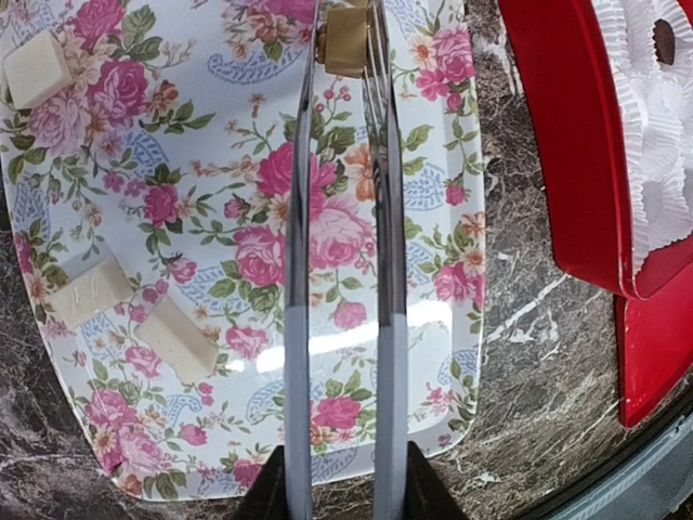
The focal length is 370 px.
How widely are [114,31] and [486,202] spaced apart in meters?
0.196

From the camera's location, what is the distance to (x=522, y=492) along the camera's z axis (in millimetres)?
254

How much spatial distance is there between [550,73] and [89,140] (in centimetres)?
21.5

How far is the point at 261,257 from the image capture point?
6.23 inches

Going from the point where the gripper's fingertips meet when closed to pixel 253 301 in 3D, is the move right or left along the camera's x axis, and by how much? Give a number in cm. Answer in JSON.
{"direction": "left", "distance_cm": 4.0}

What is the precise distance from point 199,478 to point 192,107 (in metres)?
0.192

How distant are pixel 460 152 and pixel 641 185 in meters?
0.131

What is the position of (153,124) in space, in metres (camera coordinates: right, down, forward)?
(-0.077, -0.058, 0.136)

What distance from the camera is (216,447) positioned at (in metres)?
0.179

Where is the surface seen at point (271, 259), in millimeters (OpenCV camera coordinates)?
(-29, -1, 159)

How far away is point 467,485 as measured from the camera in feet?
0.762

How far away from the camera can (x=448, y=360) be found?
0.633ft

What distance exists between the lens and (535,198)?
0.603 feet

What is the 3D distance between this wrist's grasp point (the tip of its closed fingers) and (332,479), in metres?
0.111

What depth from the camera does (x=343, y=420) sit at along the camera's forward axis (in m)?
0.189

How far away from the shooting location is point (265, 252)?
15.8 centimetres

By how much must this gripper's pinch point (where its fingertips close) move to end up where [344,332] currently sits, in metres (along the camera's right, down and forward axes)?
(0.001, -0.020, 0.083)

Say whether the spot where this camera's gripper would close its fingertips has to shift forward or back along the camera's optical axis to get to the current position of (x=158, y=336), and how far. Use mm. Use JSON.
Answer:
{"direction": "forward", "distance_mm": 46}

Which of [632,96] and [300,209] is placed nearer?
[300,209]

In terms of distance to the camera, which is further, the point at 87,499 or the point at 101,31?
the point at 87,499

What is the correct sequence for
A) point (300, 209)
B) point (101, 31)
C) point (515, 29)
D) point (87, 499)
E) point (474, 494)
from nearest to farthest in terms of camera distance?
point (300, 209)
point (101, 31)
point (515, 29)
point (87, 499)
point (474, 494)

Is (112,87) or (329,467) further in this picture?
(329,467)

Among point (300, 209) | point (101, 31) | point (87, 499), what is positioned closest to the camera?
point (300, 209)

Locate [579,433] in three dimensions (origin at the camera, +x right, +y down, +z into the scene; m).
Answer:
(0.210, 0.149, 0.251)

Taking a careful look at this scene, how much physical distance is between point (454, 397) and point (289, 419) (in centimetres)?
16.0

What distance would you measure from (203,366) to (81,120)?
12.0 cm

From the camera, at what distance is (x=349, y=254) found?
16.6 centimetres
